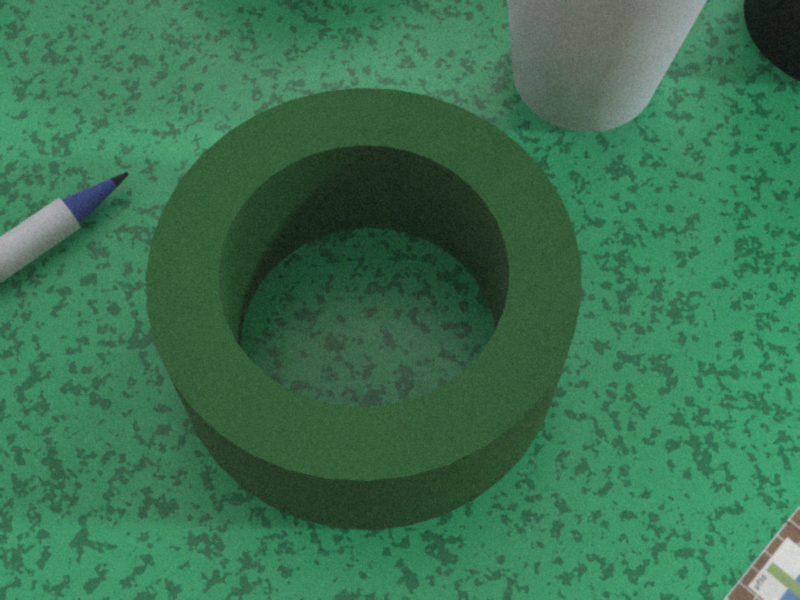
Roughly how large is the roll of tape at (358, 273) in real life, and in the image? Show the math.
Actual size ≈ 12.2 cm
Opposite edges: (277, 105), (468, 502)
Size in the image = √((468 − 277)² + (502 − 105)²) = 441 px
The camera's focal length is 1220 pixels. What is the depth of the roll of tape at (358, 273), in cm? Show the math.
Distance from the camera = focal length × actual size / size in the image = 1220 × 12.2 / 441 = 33.8 cm
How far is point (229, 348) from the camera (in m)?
0.309
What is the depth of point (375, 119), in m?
0.338
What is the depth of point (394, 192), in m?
0.356
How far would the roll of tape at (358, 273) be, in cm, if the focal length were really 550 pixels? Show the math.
Distance from the camera = focal length × actual size / size in the image = 550 × 12.2 / 441 = 15.2 cm
